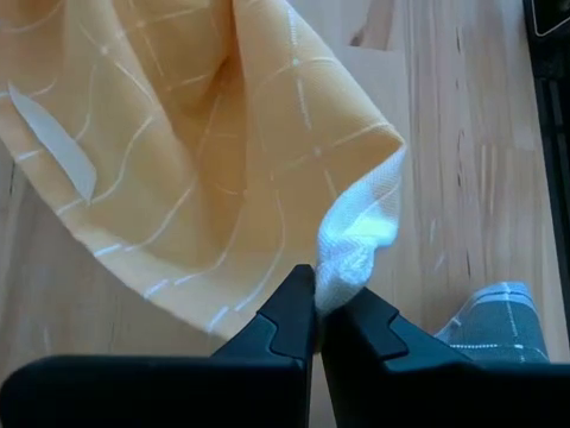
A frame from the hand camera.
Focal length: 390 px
The photo places the point at column 443, row 120 at a depth of 25.1 centimeters.
As for the point at column 460, row 52 and the point at column 56, row 170, the farther away is the point at column 460, row 52.
The distance between the lens and the point at column 333, row 386 is 8.5 centimeters.
Compared with the point at column 76, row 278, the point at column 431, row 291 is farther from the lens by 4.2 centimeters.
The estimated depth of the point at column 456, row 130 from the camera is 25.1 centimeters.
